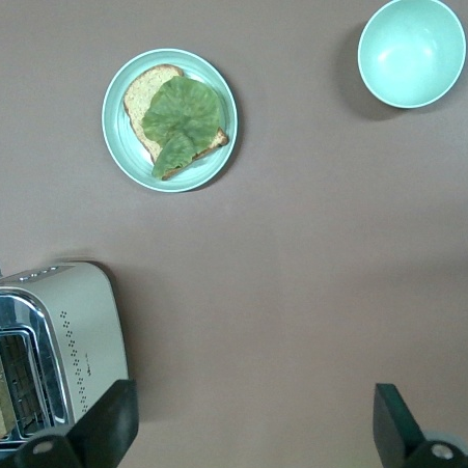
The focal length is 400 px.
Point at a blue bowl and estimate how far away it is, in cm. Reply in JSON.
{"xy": [413, 47], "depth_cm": 54.6}
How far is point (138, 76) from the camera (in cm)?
57.3
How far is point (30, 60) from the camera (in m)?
0.592
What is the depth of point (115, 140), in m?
0.587
